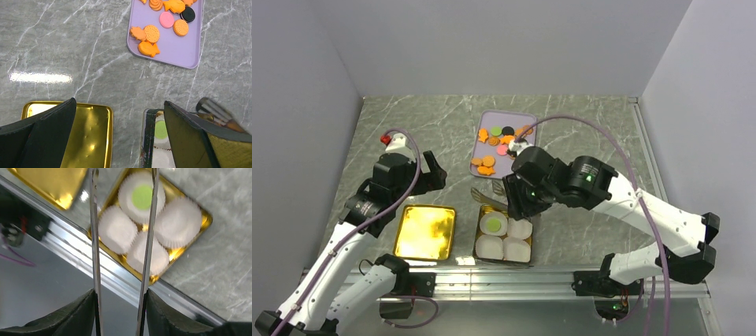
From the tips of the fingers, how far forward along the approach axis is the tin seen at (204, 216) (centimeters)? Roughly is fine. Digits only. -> 19
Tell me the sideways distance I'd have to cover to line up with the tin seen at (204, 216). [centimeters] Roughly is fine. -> 14 to the right
